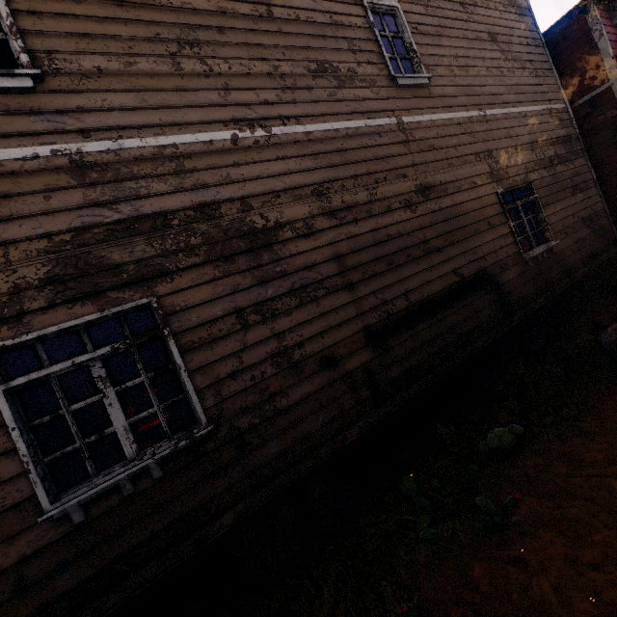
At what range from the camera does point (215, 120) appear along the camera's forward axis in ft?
12.5

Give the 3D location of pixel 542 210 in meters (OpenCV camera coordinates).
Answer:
(5.21, -2.18, 6.87)

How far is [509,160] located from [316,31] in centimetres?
474

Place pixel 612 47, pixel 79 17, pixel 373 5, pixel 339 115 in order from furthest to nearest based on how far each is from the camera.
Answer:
pixel 612 47 > pixel 373 5 > pixel 339 115 > pixel 79 17

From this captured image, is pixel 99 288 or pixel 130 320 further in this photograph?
pixel 130 320

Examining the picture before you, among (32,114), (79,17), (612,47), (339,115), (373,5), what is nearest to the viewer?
(32,114)

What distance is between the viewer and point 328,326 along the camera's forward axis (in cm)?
407

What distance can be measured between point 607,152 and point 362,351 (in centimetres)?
980

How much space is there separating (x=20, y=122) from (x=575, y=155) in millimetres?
11286

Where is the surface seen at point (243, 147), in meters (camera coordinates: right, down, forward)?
(-0.83, -2.05, 3.95)

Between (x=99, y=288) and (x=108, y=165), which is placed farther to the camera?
(x=108, y=165)

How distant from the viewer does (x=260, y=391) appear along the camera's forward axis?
3.56 m

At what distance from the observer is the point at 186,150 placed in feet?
11.8

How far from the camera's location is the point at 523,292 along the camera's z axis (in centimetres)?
613

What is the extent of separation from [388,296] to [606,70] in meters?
9.38

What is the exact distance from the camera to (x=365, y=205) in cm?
470

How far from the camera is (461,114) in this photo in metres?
6.14

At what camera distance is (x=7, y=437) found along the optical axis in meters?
2.58

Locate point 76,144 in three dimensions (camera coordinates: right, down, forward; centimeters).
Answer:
(-235, -166, 312)

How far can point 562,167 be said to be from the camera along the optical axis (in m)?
7.71

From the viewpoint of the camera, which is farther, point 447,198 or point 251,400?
point 447,198

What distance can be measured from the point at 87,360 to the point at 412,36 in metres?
7.56

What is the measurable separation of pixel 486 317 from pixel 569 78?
8271 mm
